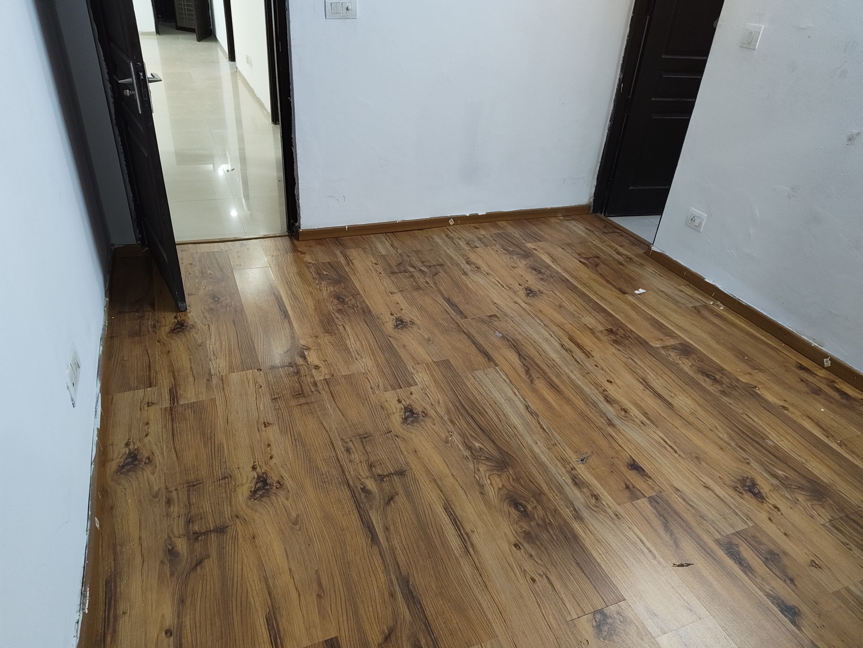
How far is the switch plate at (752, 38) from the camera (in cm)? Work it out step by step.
Opposite edges: (756, 24), (747, 48)
Actual size ~ 12.1 cm
Size in the image = sqrt((756 - 747)**2 + (48 - 24)**2) = 26 px
Focal length ~ 570 px
Depth = focal length * actual size / size in the image = 570 * 12.1 / 26 = 265.3 cm
